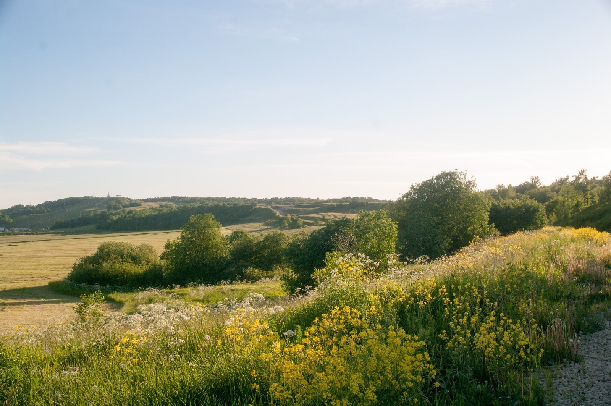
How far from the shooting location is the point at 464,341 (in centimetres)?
422

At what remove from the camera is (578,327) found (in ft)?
16.6

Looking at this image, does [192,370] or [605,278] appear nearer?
[192,370]

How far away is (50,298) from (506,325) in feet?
125

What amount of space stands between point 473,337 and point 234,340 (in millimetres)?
3325

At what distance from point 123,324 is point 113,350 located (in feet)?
7.64

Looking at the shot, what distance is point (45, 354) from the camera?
5785 millimetres

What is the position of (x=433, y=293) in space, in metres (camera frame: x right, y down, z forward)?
(2.40, 1.71, 6.39)

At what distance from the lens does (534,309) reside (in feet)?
17.6

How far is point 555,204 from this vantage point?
46.8m

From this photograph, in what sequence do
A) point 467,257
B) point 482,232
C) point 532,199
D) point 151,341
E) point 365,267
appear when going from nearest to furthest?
point 151,341, point 467,257, point 365,267, point 482,232, point 532,199

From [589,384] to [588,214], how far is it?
36.5 metres

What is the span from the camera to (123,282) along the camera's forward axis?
3950cm

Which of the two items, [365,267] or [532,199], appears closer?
[365,267]

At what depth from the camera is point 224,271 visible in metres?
40.9

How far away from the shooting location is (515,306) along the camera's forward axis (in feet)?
18.2

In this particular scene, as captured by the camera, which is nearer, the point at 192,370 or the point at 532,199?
the point at 192,370

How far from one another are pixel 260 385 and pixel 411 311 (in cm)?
302

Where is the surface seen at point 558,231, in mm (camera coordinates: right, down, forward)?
(13293, 1505, 17859)

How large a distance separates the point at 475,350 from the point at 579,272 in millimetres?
4625

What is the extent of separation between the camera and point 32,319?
20984mm

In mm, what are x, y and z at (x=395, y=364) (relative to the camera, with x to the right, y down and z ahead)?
(881, 1586, 3346)

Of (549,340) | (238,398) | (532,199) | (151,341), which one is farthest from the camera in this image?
(532,199)
